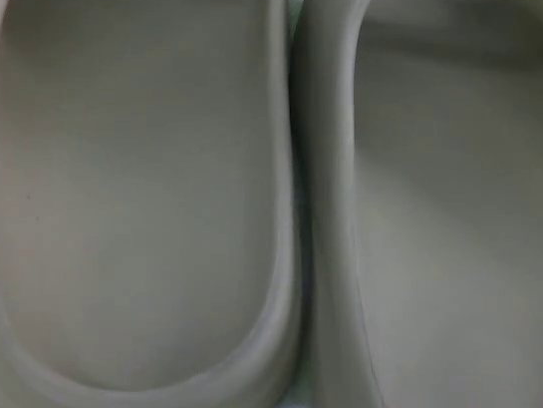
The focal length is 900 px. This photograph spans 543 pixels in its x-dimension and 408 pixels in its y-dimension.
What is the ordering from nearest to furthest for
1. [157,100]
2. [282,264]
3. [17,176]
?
[282,264] < [17,176] < [157,100]

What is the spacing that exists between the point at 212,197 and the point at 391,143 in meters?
0.063

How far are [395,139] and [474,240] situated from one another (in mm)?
47

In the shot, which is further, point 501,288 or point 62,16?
point 62,16

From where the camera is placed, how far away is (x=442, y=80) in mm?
311

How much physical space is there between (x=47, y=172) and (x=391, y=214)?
101 mm

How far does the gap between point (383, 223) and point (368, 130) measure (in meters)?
0.042

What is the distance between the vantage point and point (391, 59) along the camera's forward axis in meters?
0.316

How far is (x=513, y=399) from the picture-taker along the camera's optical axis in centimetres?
22.6

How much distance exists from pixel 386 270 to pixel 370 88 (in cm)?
8.1

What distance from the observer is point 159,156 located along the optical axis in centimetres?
27.9

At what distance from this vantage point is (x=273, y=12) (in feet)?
0.883

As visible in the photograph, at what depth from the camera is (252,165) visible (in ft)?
0.862

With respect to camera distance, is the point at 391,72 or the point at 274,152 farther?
the point at 391,72

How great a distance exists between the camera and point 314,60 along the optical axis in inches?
10.64

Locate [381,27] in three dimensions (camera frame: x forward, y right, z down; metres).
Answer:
(0.321, 0.039, -0.063)

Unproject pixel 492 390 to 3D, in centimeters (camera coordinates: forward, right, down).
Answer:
(22.8, 5.7, 4.8)

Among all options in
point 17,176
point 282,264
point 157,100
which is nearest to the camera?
point 282,264

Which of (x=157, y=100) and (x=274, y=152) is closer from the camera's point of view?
(x=274, y=152)

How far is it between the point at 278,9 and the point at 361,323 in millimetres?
104

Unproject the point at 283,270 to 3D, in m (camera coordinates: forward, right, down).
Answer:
(0.228, 0.003, 0.017)

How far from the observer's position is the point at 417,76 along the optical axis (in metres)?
0.311

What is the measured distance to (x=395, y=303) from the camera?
0.796ft
